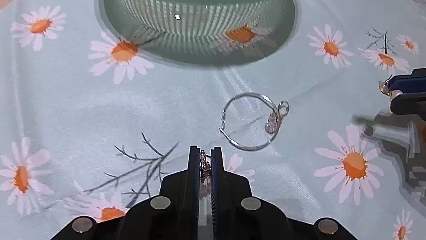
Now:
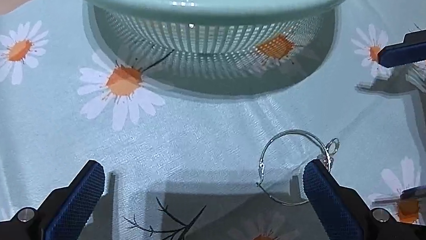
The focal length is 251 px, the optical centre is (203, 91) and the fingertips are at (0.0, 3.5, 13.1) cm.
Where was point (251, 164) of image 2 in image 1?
[216, 115]
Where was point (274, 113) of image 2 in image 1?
[236, 80]
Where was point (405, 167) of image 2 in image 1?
[350, 131]
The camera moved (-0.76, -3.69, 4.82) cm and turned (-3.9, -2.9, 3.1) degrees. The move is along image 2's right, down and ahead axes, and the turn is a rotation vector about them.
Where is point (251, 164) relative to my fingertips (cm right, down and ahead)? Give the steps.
Match in image 1: (216, 115)
Lens distortion: small
With the camera's turn undone = (216, 115) rotated by (3.9, 2.9, -3.1) degrees = (230, 97)
Parallax in y = 97 − 164 = -67 px
Pixels from centre = 97 − 91 = 6 px
Depth = (focal length × move down − pixels from centre × move ahead) ÷ parallax = (251 × (-3.69) − 6 × 4.82) ÷ (-67) = (-926.19 − 28.92) ÷ (-67) = -955.11 ÷ (-67) = 14.3 cm
Right of the camera ≈ 2.9 cm
Down from the camera ≈ 4.3 cm
Offset = (right, down, depth) − fingertips = (2.9, 4.3, 14.3) − (0.0, 3.5, 13.1) = (2.9, 0.8, 1.2) cm
If I closed now, would that point be between the fingertips? maybe
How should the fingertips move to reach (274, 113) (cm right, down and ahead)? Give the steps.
Match in image 1: (236, 80)
Lens distortion: small
With the camera's turn undone = (236, 80) rotated by (3.9, 2.9, -3.1) degrees = (248, 61)
Parallax in y = 61 − 113 = -52 px
Pixels from centre = 61 − 91 = -30 px
Depth = (focal length × move down − pixels from centre × move ahead) ÷ parallax = (251 × (-3.69) − (-30) × 4.82) ÷ (-52) = (-926.19 − (-144.6)) ÷ (-52) = -781.59 ÷ (-52) = 15.0 cm
Right of the camera ≈ 4.4 cm
Down from the camera ≈ 1.3 cm
Offset = (right, down, depth) − fingertips = (4.4, 1.3, 15.0) − (0.0, 3.5, 13.1) = (4.4, -2.2, 1.9) cm
If I closed now, would that point be between the fingertips? no
